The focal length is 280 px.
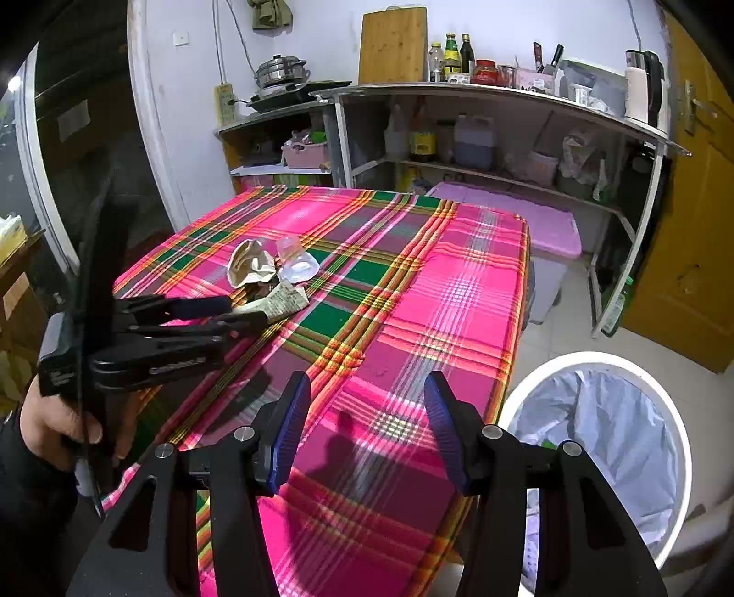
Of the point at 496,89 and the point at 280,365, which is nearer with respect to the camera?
the point at 280,365

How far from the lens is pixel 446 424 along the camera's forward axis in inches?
3.48

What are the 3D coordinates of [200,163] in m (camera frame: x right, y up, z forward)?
(-0.815, 0.712, 1.082)

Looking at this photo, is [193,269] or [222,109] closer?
[193,269]

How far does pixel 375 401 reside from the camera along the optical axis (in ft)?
0.591

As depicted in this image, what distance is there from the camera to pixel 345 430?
0.166 metres

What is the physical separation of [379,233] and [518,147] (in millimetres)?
992

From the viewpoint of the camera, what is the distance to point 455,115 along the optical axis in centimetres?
89.2

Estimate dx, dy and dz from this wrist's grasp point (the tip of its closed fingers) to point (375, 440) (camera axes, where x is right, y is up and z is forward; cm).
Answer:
(0.5, -4.4, 3.1)

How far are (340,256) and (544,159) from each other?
3.041ft

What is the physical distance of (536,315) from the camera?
828mm

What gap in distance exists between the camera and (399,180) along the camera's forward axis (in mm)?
1234

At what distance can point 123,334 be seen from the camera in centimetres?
11.8

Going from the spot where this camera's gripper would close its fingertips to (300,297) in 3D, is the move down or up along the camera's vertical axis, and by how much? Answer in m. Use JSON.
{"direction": "up", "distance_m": 0.047}

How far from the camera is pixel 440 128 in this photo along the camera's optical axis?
3.041 feet

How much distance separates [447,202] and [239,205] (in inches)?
16.04

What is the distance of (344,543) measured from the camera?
11.3cm

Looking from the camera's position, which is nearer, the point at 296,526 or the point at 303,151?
the point at 296,526

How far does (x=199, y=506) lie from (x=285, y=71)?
1629 millimetres

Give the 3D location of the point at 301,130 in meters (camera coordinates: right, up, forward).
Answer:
(-0.280, 0.776, 1.036)

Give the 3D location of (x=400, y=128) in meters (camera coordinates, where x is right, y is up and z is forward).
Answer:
(0.141, 0.732, 0.976)

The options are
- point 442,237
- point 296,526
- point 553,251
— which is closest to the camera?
point 296,526

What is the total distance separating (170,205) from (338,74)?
1.074 metres

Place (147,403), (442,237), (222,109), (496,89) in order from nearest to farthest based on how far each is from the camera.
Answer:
(147,403)
(442,237)
(496,89)
(222,109)

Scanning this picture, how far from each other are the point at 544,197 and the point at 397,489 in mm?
1114

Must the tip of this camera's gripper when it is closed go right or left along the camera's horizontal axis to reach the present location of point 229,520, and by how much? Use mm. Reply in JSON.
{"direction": "left", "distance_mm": 31}

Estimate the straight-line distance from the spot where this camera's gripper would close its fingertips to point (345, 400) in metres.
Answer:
0.061
